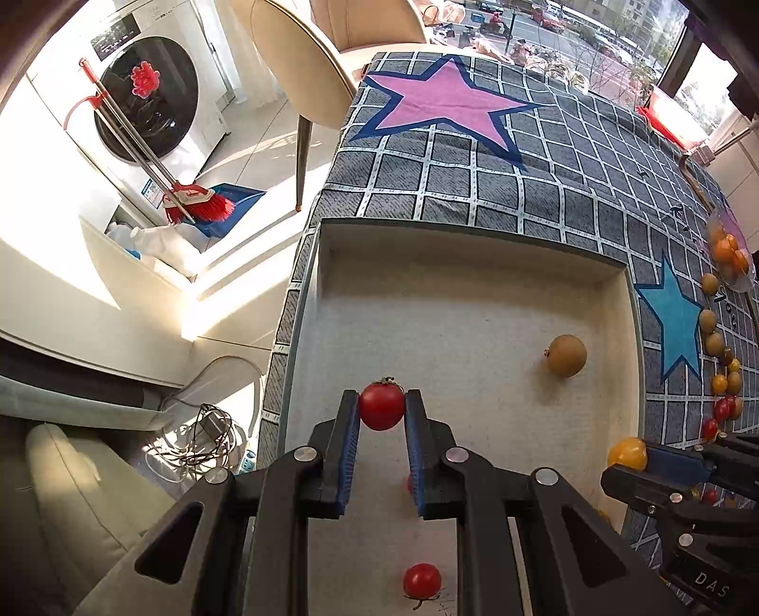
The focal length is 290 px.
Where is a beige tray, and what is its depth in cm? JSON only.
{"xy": [475, 247], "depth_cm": 17.1}
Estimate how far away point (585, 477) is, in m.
0.142
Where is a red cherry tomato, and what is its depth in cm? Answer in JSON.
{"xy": [382, 408], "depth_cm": 11.3}
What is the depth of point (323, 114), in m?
0.466
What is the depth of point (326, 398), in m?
0.164
